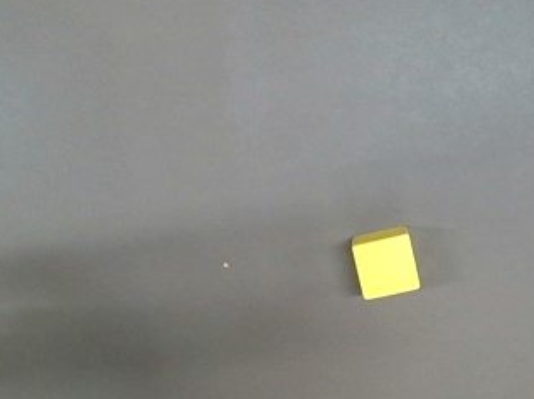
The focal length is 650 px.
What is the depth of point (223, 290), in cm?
61.0
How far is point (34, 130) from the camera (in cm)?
59.6
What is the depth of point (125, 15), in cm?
57.8
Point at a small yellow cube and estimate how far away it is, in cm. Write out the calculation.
Position in the image: (384, 258)
Edge pixels: (379, 230), (392, 295)
Apparent size = √((392 − 379)² + (295 − 230)²) = 66 px
Actual size ≈ 5.6 cm
Depth = focal length × actual size ÷ apparent size = 650 × 5.6 ÷ 66 = 55.2 cm
